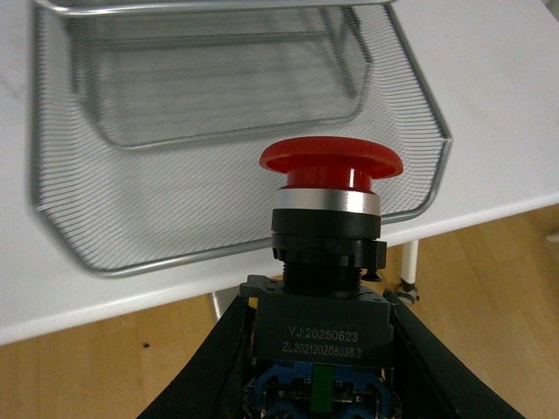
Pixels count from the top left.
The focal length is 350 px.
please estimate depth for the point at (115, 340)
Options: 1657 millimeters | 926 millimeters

926 millimeters

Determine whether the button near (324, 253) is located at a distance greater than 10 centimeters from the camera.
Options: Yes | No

No

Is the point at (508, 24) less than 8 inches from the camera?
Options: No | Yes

No

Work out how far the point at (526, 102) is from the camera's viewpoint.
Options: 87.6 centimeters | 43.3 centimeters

43.3 centimeters

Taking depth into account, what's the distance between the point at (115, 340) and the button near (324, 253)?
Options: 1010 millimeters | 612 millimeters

1010 millimeters

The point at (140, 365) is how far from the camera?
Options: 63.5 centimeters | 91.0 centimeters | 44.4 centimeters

91.0 centimeters

